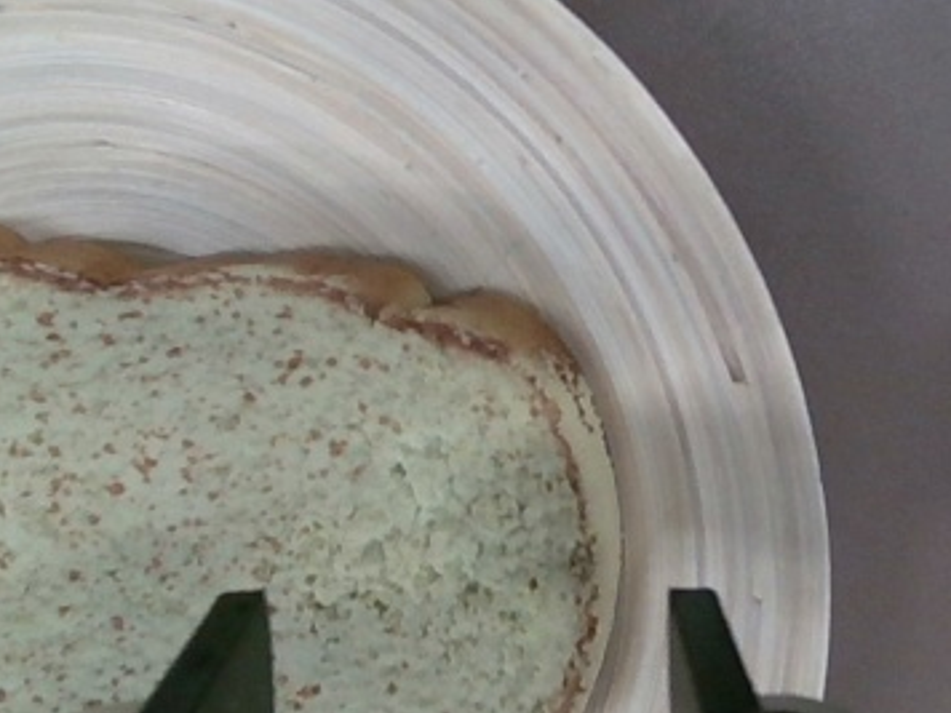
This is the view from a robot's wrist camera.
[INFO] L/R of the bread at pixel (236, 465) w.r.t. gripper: Left
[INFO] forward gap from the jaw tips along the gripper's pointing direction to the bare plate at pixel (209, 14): 45 millimeters
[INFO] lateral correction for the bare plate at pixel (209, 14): Left
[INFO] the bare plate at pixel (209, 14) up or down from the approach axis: Up
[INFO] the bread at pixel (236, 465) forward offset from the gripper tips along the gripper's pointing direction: 45 millimeters
